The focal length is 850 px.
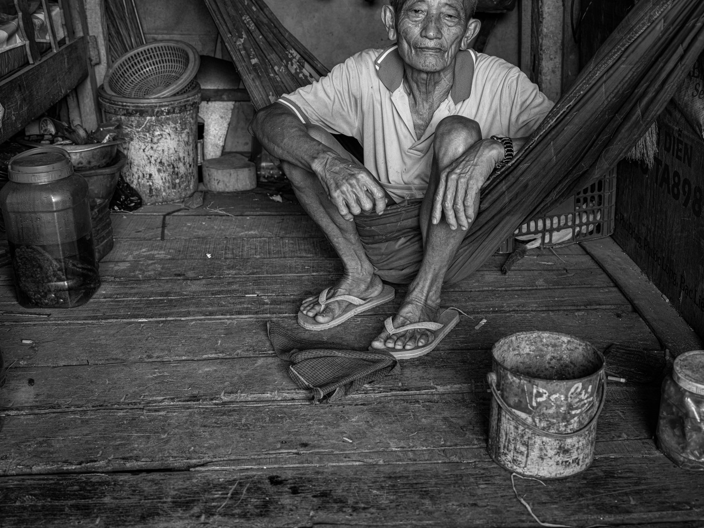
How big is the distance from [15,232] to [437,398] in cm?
144

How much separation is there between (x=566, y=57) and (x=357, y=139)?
1.33m

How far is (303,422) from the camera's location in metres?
2.07

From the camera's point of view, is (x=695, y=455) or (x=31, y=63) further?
(x=31, y=63)

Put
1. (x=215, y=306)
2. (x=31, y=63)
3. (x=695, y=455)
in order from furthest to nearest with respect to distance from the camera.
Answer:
1. (x=31, y=63)
2. (x=215, y=306)
3. (x=695, y=455)

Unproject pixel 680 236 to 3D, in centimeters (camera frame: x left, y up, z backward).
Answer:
(-100, 8, -255)

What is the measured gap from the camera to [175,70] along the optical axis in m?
3.93

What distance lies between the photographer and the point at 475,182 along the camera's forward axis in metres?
2.20

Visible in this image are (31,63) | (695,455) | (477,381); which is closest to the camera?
(695,455)

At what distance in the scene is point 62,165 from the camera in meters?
2.68

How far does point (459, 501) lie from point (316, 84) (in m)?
1.41

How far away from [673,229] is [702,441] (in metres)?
0.96

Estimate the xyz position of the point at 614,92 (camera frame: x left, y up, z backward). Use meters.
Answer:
(-0.69, 0.45, -2.19)

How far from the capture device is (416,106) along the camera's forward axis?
2580 mm

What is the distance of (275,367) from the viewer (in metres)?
2.34

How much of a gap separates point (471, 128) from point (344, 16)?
6.73 feet

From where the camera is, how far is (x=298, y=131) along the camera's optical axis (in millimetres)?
2486

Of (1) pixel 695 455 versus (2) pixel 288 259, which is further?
(2) pixel 288 259

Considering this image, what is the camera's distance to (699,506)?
1725 mm

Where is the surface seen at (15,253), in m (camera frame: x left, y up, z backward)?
(1.04, 0.03, -2.70)

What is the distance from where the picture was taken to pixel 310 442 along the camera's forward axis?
1990 millimetres

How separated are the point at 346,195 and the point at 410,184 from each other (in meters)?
0.49

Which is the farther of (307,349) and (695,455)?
(307,349)
